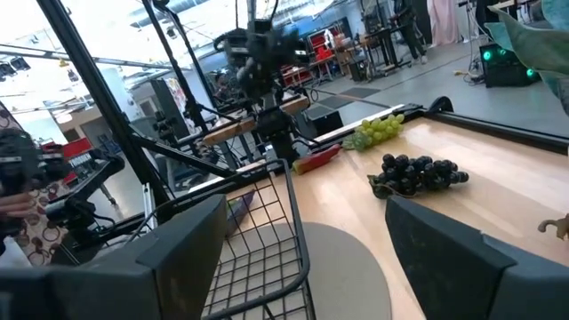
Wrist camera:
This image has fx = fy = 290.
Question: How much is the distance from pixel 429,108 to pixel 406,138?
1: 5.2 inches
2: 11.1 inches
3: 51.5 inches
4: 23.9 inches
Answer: 1

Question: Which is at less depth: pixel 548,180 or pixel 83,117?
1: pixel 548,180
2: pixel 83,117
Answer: 1

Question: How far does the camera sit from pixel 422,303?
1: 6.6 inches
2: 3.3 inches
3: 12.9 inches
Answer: 2

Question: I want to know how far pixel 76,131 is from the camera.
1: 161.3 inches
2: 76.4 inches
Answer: 1

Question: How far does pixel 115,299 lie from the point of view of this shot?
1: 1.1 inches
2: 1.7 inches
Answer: 2

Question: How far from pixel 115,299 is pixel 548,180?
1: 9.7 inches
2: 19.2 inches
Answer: 2

